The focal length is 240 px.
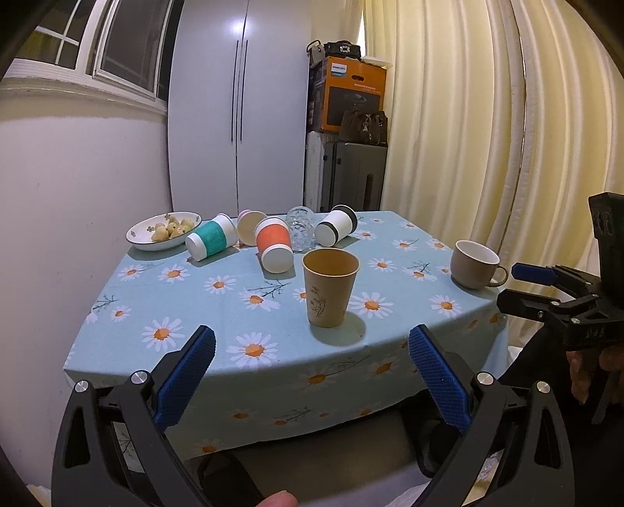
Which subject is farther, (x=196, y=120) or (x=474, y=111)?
(x=196, y=120)

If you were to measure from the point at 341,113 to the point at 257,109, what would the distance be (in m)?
0.580

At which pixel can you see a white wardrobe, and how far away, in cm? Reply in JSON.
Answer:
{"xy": [238, 106], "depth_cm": 135.3}

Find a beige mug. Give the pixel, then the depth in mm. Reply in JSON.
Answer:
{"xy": [475, 262], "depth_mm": 360}

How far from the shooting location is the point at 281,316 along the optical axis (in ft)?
1.058

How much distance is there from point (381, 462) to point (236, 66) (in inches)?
83.41

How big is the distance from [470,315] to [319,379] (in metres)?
0.272

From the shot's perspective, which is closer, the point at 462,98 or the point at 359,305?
the point at 359,305

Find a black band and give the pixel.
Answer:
[335,230]

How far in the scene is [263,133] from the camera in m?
1.506

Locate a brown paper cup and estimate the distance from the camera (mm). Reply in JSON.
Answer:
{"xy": [328, 286], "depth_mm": 269}

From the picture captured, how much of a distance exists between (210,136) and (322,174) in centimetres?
83.1

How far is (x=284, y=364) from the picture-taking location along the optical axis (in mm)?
254

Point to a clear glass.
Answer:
(300, 232)

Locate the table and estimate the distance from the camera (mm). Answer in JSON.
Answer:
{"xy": [202, 312], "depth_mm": 315}

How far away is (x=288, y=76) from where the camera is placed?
1.336 m

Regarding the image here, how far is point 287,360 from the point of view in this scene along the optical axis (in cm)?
25.6

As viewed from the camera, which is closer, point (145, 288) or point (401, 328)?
point (401, 328)

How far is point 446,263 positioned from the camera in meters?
0.487

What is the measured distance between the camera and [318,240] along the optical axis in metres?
0.524

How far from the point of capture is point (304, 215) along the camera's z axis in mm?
501

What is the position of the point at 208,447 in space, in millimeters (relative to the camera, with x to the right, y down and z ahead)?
(-181, 323, 296)

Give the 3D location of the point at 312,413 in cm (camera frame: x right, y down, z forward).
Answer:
(-0.1, 24.5, 33.2)
